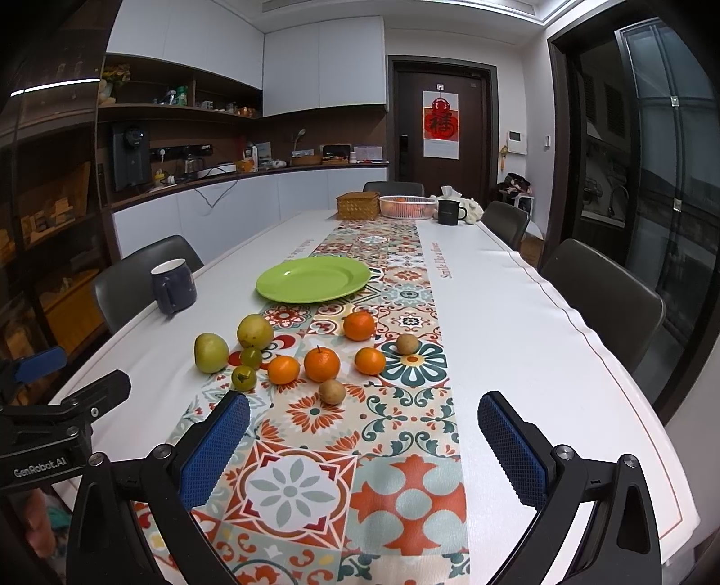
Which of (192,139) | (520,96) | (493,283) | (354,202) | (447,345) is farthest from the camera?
(520,96)

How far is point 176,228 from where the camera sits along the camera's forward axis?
3.406 feet

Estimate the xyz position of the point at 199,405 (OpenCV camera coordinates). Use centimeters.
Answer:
(-18.4, 10.7, 25.9)

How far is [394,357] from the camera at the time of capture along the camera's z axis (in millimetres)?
337

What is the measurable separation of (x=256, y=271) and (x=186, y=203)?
872 mm

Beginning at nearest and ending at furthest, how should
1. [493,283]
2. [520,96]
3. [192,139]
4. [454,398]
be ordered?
[454,398], [493,283], [192,139], [520,96]

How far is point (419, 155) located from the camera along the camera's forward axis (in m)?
2.206

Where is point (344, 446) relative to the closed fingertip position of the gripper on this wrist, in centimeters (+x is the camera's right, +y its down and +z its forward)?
(-1.9, 8.5, 9.8)

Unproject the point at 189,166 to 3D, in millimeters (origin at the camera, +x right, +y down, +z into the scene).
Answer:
(-1135, -935, 1362)

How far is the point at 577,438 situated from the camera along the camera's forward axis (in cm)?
20.3

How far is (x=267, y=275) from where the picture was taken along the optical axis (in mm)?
533

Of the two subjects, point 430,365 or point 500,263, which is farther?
point 500,263

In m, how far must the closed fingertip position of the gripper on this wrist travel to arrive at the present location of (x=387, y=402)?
0.158

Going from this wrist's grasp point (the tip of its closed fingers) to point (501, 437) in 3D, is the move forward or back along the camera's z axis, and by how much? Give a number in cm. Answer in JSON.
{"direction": "back", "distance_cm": 4.5}

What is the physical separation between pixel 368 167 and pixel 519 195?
1217 millimetres

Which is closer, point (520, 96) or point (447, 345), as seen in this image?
point (447, 345)

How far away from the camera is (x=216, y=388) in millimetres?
284

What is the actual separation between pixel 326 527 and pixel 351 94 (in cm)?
230.1

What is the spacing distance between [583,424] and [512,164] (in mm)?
2470

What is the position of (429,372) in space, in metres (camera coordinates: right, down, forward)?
(0.077, 0.073, 0.312)

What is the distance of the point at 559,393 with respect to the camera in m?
0.261

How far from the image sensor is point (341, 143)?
206.9cm

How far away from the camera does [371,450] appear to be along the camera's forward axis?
0.732 ft

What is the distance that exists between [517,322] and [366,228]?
66.2 centimetres

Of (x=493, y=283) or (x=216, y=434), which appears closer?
(x=216, y=434)

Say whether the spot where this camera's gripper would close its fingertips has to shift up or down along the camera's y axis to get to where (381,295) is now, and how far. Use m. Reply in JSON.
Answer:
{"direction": "up", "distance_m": 0.062}

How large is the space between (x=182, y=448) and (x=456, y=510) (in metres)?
0.198
